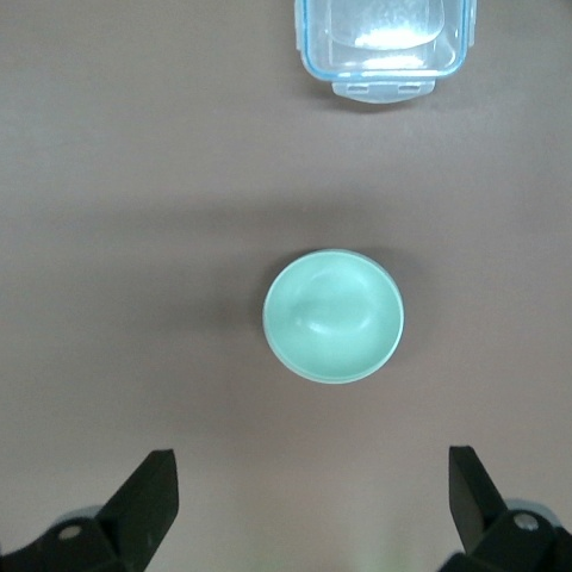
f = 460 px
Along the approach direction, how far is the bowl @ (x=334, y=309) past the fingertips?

32.5 centimeters

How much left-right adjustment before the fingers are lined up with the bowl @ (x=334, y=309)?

0.4 centimeters to the right

